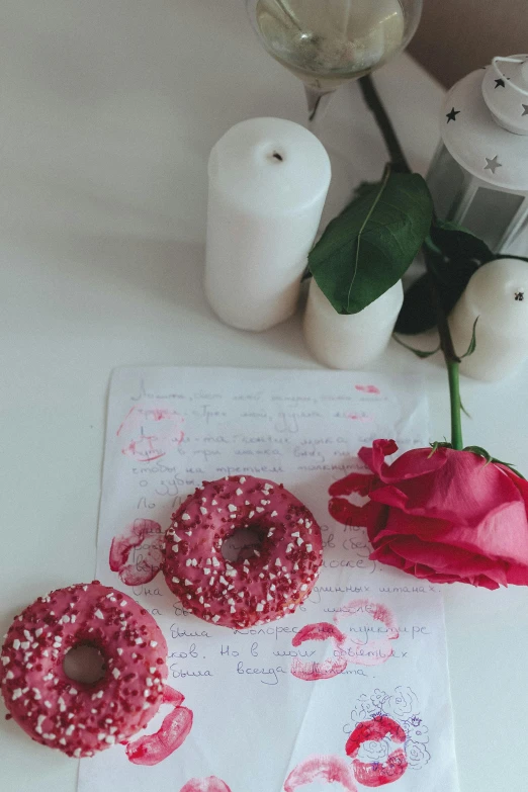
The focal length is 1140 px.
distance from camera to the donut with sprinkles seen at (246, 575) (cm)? Somewhere near 63.5 centimetres.
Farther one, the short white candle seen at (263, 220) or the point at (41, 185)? The point at (41, 185) is the more distant one.
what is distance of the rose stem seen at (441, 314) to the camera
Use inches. Looks like 27.5 inches.
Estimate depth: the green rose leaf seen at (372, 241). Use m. I'd say 0.645 metres.
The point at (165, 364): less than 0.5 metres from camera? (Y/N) N
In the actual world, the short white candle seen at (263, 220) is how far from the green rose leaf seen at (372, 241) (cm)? They're about 6.4 centimetres apart.
